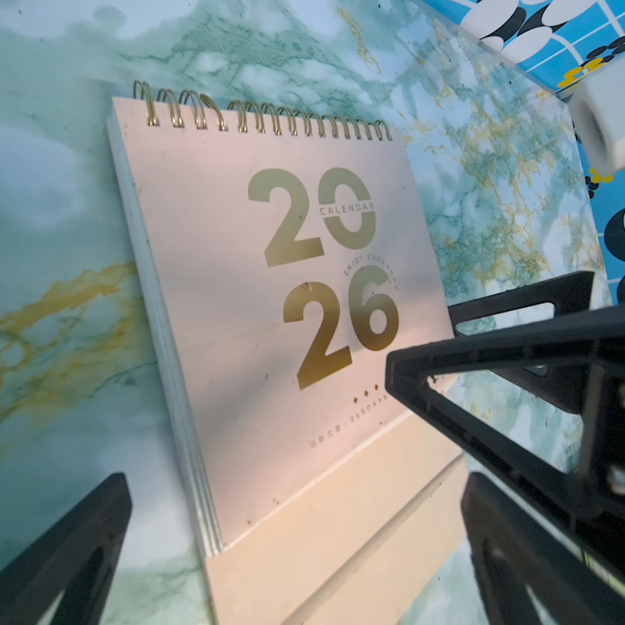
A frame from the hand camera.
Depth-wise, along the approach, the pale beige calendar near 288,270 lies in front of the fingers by 0.07 meters.
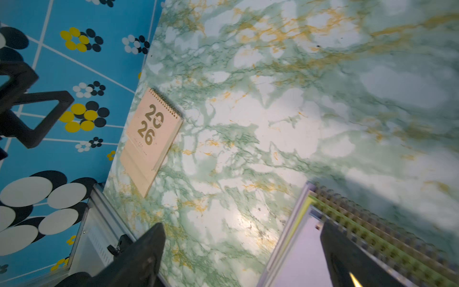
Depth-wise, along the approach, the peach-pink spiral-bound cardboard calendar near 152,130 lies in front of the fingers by 0.29 meters.
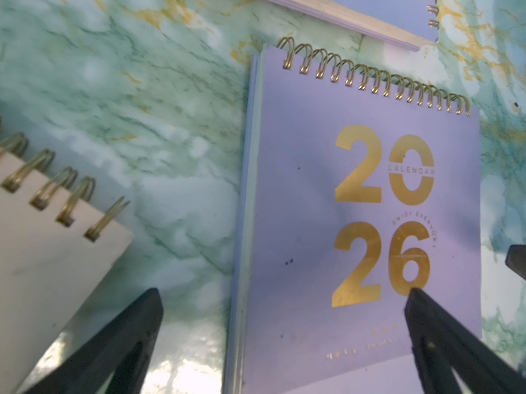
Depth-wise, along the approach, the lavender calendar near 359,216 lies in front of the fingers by 0.04 meters.
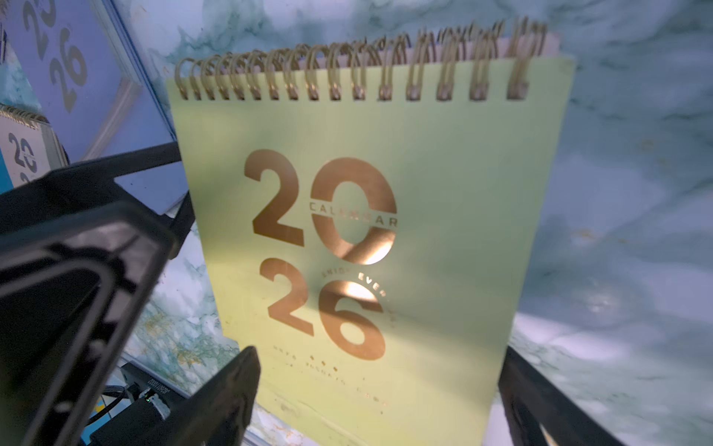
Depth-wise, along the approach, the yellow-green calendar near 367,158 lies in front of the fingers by 0.02 meters.
